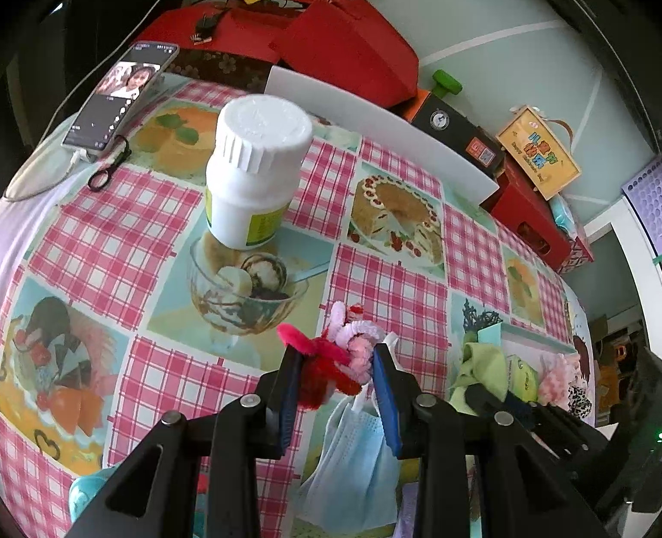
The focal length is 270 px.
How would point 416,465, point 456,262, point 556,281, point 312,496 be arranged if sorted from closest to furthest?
1. point 312,496
2. point 416,465
3. point 456,262
4. point 556,281

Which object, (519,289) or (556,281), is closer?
(519,289)

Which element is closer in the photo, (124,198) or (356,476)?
(356,476)

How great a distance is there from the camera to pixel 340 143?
286 mm

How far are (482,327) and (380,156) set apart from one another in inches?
9.25

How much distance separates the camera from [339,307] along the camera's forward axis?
135 millimetres

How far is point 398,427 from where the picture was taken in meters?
0.066

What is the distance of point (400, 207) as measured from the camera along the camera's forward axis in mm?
278

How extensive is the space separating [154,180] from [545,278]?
0.602 meters

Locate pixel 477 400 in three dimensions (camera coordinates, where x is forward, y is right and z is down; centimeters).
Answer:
(14.5, 10.1, 8.9)

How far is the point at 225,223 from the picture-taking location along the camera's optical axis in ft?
0.509

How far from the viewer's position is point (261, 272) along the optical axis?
18.9 centimetres

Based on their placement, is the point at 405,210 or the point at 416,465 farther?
the point at 405,210

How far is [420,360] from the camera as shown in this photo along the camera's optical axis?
202mm

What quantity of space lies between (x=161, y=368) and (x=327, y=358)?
108 millimetres

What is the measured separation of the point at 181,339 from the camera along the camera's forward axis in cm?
14.5

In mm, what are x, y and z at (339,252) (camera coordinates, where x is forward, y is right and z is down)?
(221, 7, -14)

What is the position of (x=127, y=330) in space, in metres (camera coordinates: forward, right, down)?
(0.131, -0.133, 0.038)

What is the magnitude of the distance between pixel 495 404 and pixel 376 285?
0.445 ft

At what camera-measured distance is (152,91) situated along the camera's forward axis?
0.719ft

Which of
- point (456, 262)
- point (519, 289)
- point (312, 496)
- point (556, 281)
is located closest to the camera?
point (312, 496)

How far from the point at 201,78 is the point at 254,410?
0.598m

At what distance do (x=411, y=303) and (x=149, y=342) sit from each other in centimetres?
21.0
